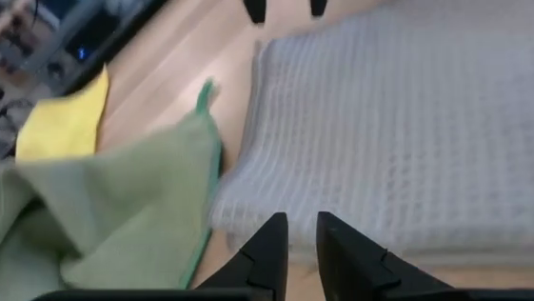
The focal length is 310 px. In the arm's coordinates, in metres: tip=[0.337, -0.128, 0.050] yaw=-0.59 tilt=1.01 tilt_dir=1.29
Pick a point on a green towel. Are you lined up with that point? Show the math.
Green towel: pixel (90, 222)
Going straight down, the gripper lands at: (338, 269)
Offset right in the image ≈ -0.180 m
Offset up in the image ≈ 0.054 m
Image right, in the arm's axes = (cos(yaw), sin(yaw)) = (cos(-0.59), sin(-0.59)) = (0.831, -0.556)
Image up, in the arm's axes = (-sin(yaw), cos(yaw)) = (0.556, 0.831)
Move = offset right * image right + offset up * image up = -0.180 * (0.831, -0.556) + 0.054 * (0.556, 0.831) = (-0.120, 0.145) m
New position = tip + move = (0.337, -0.128) + (-0.120, 0.145) = (0.217, 0.017) m
Length of the move = sqrt((-0.120)^2 + 0.145^2) = 0.188 m
Lined up (within 0.02 m)? 0.188 >= 0.02, so no
